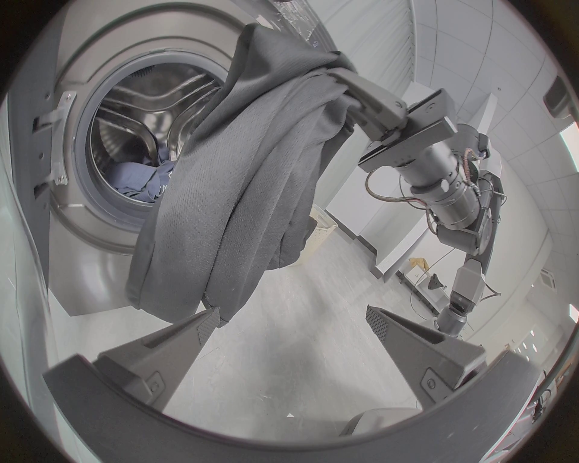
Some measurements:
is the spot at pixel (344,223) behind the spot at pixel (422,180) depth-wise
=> Yes
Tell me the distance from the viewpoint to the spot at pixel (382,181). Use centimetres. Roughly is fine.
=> 212 centimeters
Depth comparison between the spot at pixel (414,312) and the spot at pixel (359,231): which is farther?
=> The spot at pixel (359,231)
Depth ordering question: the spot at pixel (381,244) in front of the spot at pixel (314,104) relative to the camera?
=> No
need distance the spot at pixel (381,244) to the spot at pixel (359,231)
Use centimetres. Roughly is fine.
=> 45 centimeters
